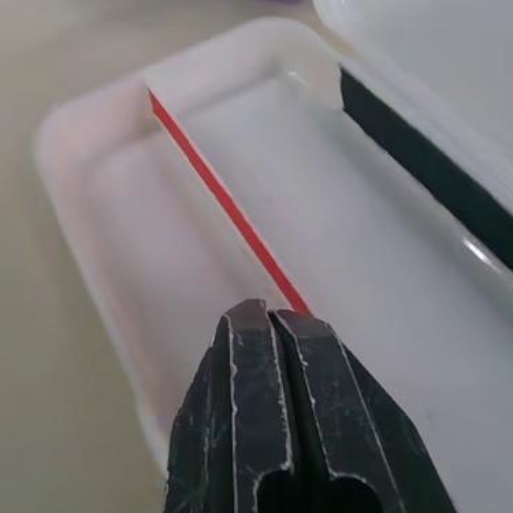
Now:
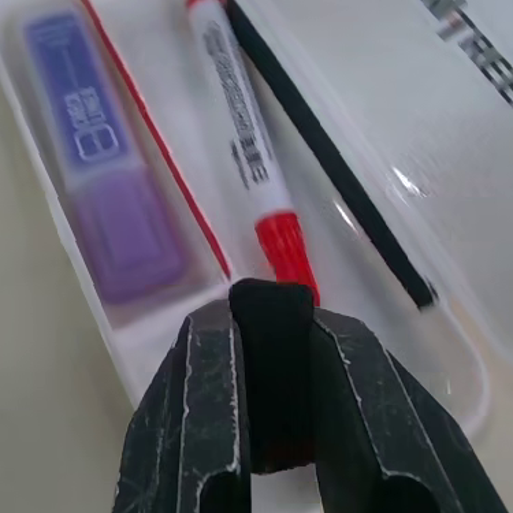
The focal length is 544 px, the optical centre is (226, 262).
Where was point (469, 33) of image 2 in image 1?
out of view
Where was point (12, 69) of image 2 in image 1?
[75, 208]
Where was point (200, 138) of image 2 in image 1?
[344, 275]
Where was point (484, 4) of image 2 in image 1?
out of view
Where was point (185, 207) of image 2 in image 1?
hidden
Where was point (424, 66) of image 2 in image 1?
out of view
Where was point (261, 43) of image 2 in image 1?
[412, 128]
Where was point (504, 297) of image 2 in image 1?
out of view
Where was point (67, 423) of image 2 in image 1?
out of view
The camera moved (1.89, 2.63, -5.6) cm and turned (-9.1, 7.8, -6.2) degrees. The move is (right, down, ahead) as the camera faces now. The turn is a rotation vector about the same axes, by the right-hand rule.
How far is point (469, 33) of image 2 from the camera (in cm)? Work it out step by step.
Same point in image 1: out of view, so can't triangulate
Depth by eye ≈ 14.6 cm
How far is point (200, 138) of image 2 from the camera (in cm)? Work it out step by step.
Same point in image 1: (344, 275)
Lens distortion: small
Corrected for the turn = (344, 275) rotated by (9.1, -7.8, 6.2) degrees = (271, 197)
Parallax in x = 271 - 200 = 71 px
Pixels from centre = 271 - 226 = 45 px
Depth = (focal length * move right - pixels from centre * move ahead) / parallax = (544 * 1.89 - 45 * (-5.6)) / 71 = (1028.16 - (-252)) / 71 = 1280.16 / 71 = 18.0 cm
